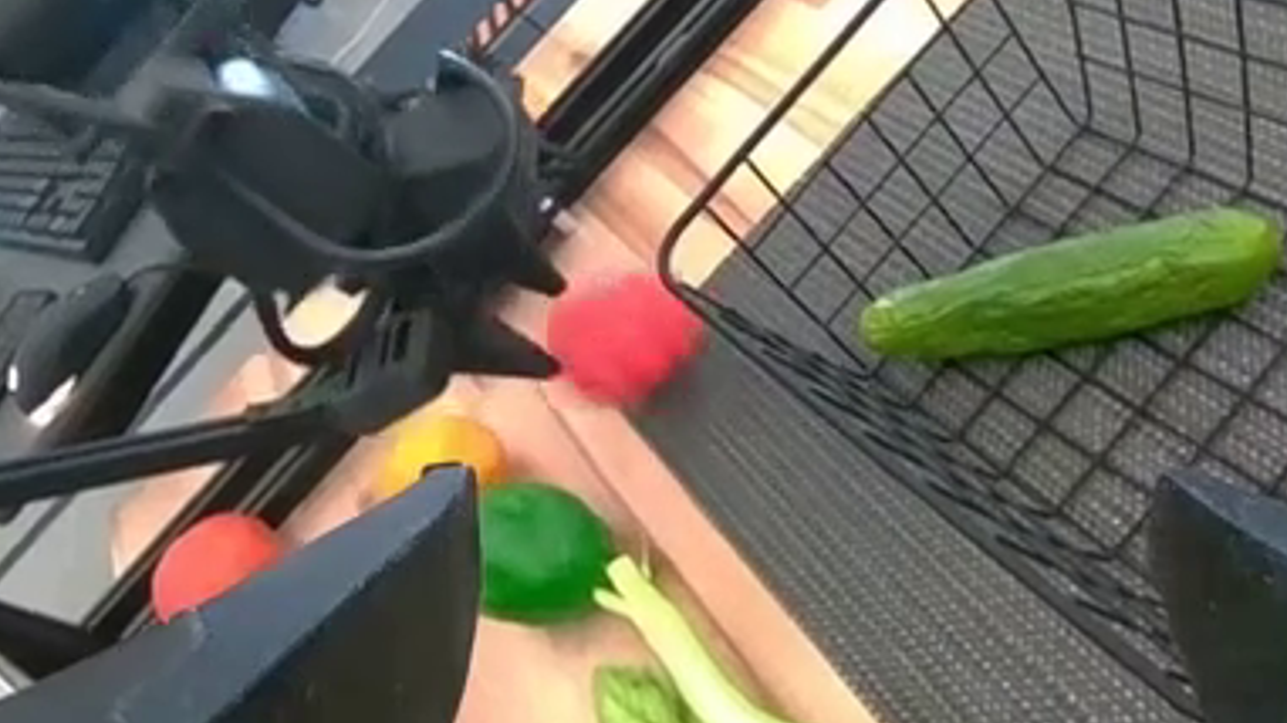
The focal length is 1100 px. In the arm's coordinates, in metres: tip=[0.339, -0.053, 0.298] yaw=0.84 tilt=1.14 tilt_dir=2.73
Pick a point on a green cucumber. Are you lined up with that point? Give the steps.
Green cucumber: pixel (1099, 285)
Going straight down, the gripper lands: below the picture
Offset right in the picture ≈ -0.016 m
Offset up in the picture ≈ 0.229 m
Picture right, in the arm's axes = (cos(yaw), sin(yaw)) = (cos(0.84), sin(0.84)) = (0.667, 0.745)
Picture up, in the arm's axes = (-sin(yaw), cos(yaw)) = (-0.745, 0.667)
Move = offset right * picture right + offset up * picture up = -0.016 * (0.667, 0.745) + 0.229 * (-0.745, 0.667) = (-0.181, 0.141) m
New position = tip + move = (0.339, -0.053) + (-0.181, 0.141) = (0.158, 0.088) m
Length of the move = sqrt((-0.181)^2 + 0.141^2) = 0.229 m
Lined up (within 0.02 m)? 0.229 >= 0.02, so no
